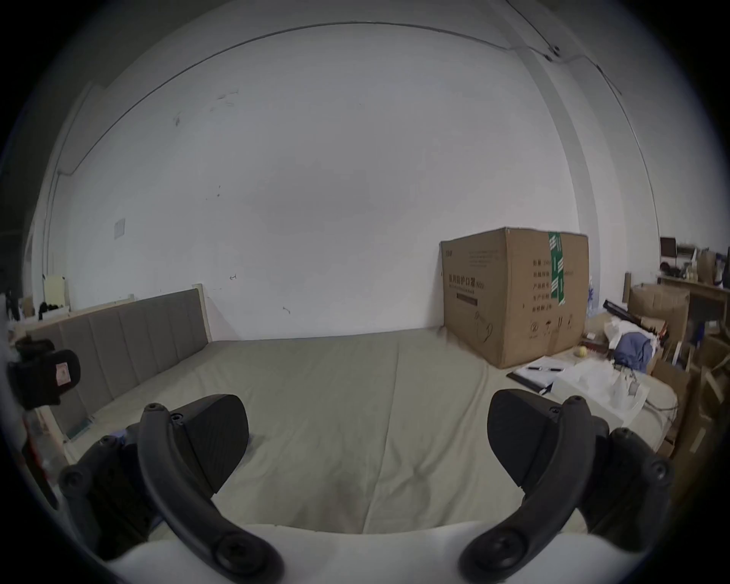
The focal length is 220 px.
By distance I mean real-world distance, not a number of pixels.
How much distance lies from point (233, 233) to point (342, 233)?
0.692 m

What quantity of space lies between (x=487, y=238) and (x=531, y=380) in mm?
527

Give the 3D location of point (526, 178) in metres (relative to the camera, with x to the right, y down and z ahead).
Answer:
(1.137, -0.807, 1.109)

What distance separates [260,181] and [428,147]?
1.050m

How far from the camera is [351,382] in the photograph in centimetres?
69.6

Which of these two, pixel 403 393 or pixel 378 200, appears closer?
pixel 403 393

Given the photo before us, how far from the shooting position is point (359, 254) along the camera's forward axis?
1.192 metres

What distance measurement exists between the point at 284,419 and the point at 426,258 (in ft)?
3.461

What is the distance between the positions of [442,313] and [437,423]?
34.11 inches

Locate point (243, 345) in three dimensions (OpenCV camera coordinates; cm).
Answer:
(-70.1, 30.6, 110.8)

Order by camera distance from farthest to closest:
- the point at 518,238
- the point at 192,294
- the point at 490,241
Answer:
the point at 192,294, the point at 490,241, the point at 518,238

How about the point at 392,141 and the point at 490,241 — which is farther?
the point at 392,141

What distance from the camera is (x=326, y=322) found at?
123.6cm

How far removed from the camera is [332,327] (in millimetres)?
1240

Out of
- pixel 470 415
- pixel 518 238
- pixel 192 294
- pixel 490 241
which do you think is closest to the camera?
pixel 470 415

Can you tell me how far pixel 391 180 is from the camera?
1135 millimetres

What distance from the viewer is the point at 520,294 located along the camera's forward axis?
624 millimetres

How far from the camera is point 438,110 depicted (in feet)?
3.459

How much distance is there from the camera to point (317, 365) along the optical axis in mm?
841

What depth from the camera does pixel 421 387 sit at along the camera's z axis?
631mm

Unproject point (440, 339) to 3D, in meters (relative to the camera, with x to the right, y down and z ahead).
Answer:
(0.377, 0.234, 1.017)

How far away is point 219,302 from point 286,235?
2.058 feet
